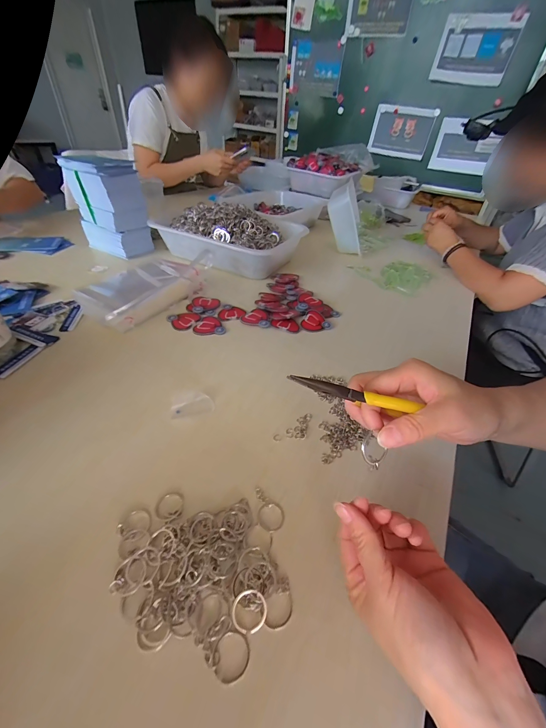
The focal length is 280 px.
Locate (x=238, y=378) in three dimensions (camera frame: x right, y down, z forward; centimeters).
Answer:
(-4.7, 1.8, 40.0)

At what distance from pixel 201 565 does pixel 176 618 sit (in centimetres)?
3.2

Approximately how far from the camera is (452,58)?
1.102m

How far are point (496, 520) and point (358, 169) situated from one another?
134.1cm

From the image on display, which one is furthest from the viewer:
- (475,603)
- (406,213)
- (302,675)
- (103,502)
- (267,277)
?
(406,213)

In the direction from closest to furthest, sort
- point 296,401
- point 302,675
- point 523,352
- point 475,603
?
1. point 475,603
2. point 302,675
3. point 296,401
4. point 523,352

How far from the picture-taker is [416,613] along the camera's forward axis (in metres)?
0.164

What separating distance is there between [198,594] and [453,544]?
0.396 metres

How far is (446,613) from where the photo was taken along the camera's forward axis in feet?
0.545

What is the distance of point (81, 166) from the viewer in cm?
55.9

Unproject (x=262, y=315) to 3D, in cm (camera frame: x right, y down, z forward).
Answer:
(-1.6, -9.0, 49.7)

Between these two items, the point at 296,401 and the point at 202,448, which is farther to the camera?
the point at 296,401

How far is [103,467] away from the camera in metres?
0.295

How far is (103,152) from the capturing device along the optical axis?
51.27 inches

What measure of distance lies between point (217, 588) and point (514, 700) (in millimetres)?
183

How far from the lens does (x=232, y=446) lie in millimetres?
321

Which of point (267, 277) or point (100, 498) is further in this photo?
point (267, 277)

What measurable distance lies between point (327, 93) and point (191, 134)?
844 millimetres

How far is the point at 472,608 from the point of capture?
0.174 m

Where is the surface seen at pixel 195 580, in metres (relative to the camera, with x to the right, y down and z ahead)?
(-0.057, 0.162, 0.228)

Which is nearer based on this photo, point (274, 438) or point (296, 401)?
point (274, 438)

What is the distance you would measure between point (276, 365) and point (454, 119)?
1.533 meters

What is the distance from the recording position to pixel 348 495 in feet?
0.950
